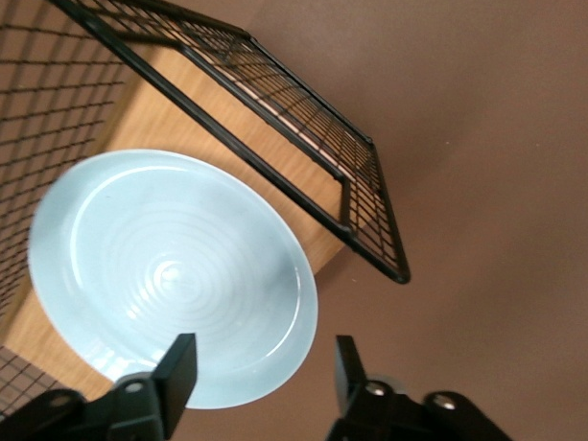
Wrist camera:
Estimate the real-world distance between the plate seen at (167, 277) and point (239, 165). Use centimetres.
8.9
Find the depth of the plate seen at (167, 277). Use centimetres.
24.1
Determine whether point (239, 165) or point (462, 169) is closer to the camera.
point (239, 165)
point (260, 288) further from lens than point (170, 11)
Yes
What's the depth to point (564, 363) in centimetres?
41.1
